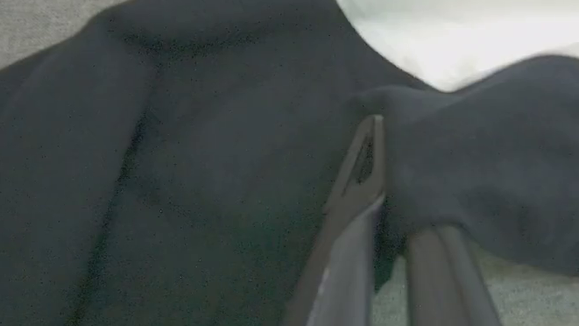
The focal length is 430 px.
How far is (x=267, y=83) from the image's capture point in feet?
0.501

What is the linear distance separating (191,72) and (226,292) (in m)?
0.073

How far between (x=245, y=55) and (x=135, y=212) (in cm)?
6.2

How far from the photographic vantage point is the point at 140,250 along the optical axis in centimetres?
13.8

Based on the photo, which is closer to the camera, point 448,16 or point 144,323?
point 144,323

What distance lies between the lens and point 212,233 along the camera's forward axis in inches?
5.38

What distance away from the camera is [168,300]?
0.132 m

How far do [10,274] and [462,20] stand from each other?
0.169 meters

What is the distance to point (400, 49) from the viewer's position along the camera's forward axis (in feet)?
0.517

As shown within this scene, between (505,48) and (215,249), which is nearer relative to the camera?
(215,249)

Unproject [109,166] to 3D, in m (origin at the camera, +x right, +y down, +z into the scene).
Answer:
(-0.052, 0.000, 0.139)

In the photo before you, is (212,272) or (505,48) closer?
(212,272)

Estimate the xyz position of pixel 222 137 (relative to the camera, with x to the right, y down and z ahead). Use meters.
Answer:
(-0.021, -0.009, 0.146)

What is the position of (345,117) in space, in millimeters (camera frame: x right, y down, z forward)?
(19, -15, 146)

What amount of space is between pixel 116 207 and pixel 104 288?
0.023 m

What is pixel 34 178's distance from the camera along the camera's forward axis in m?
0.134

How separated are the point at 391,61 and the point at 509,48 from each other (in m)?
0.051

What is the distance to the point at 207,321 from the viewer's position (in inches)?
4.97

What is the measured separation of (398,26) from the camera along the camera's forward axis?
0.161m

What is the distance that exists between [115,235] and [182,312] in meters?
0.031

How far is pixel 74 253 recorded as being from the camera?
0.435 feet
